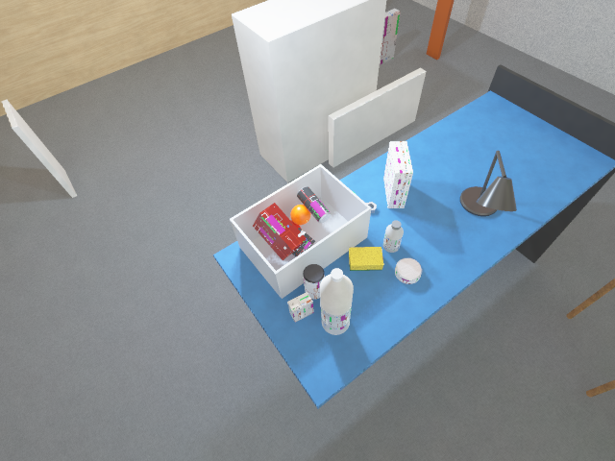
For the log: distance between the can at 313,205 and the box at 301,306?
~35 centimetres.
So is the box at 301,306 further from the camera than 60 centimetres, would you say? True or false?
True.
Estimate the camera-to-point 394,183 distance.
~131 centimetres.
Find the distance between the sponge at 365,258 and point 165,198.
~177 centimetres.
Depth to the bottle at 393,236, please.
~123 centimetres.
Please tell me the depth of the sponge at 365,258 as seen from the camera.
~125 centimetres.
